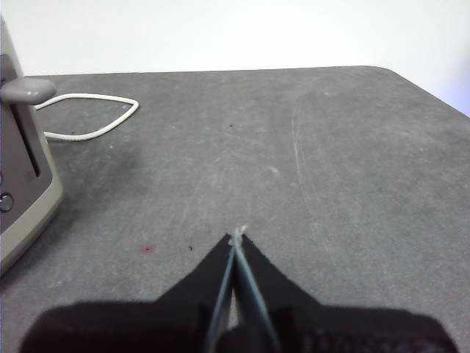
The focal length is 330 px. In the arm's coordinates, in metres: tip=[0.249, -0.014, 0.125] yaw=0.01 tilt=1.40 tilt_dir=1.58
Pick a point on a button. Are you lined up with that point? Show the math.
Button: pixel (5, 198)
Going straight down, the gripper lands: below the picture
Gap right in the picture ≈ -0.169 m
Gap up in the picture ≈ 0.095 m
Picture right, in the arm's axes = (cos(yaw), sin(yaw)) = (cos(0.01), sin(0.01)) = (1.000, 0.010)
Picture up, in the arm's axes = (-sin(yaw), cos(yaw)) = (-0.010, 1.000)
Move = gap right × picture right + gap up × picture up = -0.169 × (1.000, 0.010) + 0.095 × (-0.010, 1.000) = (-0.170, 0.093) m
Goal = tip + move = (0.249, -0.014) + (-0.170, 0.093) = (0.079, 0.079) m
Length of the move = √((-0.170)² + 0.093²) = 0.194 m
Lined up (within 0.02 m)? 0.194 ≥ 0.02, so no
